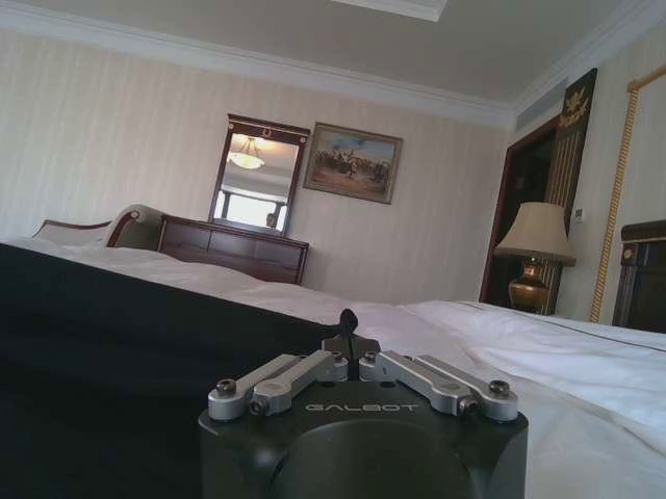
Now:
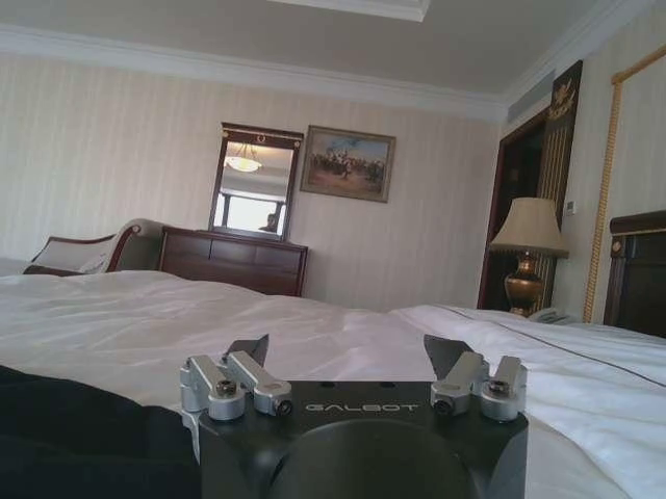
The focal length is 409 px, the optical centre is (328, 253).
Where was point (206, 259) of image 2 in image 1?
[204, 251]
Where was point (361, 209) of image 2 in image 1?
[364, 209]
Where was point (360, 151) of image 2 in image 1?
[366, 151]
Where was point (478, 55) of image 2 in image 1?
[490, 60]
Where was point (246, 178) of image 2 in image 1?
[247, 176]
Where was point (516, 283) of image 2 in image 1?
[521, 288]
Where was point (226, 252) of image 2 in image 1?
[225, 244]
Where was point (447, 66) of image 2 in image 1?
[459, 69]
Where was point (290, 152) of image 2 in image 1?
[296, 148]
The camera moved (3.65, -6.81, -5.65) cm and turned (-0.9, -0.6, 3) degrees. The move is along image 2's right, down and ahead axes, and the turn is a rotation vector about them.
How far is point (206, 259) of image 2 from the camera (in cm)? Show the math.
Same point in image 1: (204, 251)
Lens distortion: small
Without the rotation = (204, 251) rotated by (0.9, 0.6, -3) degrees = (209, 251)
Disparity in y = 251 - 259 = -8 px, too small to triangulate
Depth ≈ 322.3 cm
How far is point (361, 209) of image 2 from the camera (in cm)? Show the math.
Same point in image 1: (364, 209)
Lens distortion: small
Without the rotation = (364, 209) rotated by (0.9, 0.6, -3) degrees = (366, 201)
Disparity in y = 201 - 209 = -8 px, too small to triangulate
Depth ≈ 373.0 cm
